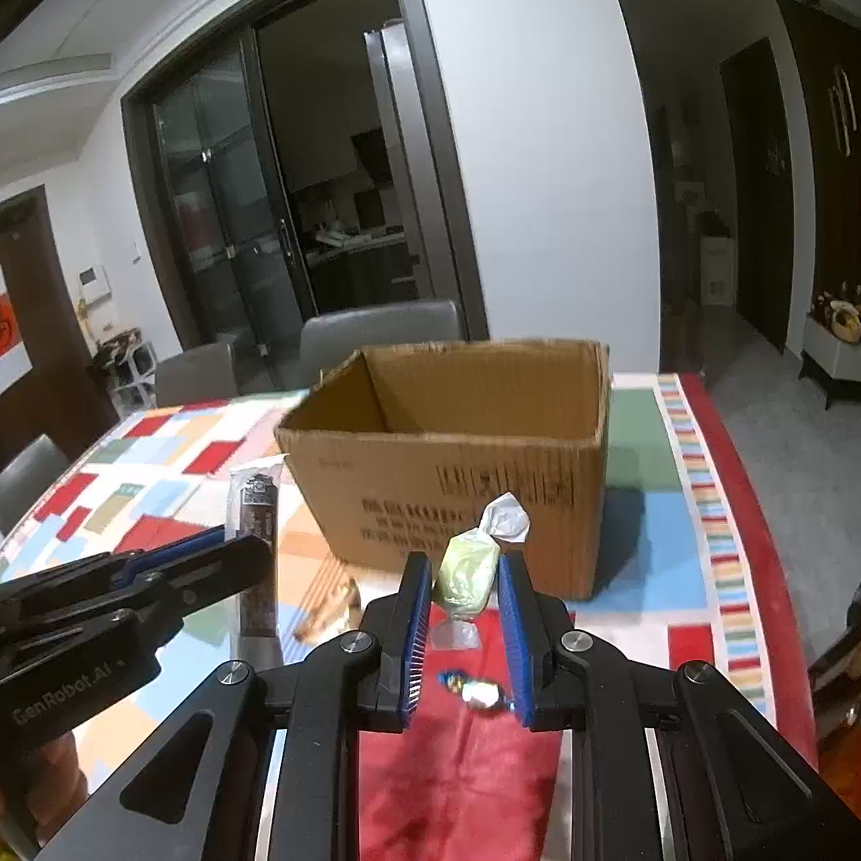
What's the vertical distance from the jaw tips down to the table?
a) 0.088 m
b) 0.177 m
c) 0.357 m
b
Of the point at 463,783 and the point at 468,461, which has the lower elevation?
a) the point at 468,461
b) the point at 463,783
b
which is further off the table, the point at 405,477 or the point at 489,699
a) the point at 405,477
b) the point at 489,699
a
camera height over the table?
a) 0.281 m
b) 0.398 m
a
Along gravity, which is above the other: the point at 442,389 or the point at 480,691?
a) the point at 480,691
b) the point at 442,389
b
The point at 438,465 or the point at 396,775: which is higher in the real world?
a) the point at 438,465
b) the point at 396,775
a
